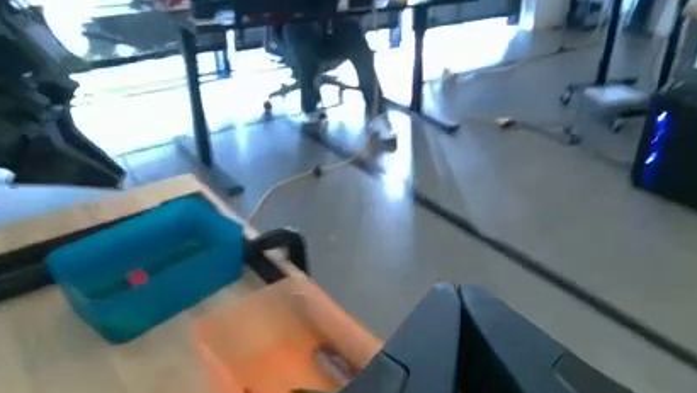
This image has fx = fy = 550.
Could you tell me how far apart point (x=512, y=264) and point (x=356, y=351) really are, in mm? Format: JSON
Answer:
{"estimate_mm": 1750}
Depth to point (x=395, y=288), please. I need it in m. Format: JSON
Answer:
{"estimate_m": 2.051}
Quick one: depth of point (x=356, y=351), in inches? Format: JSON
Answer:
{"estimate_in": 21.2}
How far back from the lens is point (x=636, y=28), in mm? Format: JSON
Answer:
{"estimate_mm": 5306}
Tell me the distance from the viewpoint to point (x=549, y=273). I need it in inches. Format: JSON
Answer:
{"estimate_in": 82.4}
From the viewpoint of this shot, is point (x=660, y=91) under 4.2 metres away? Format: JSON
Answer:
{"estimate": true}
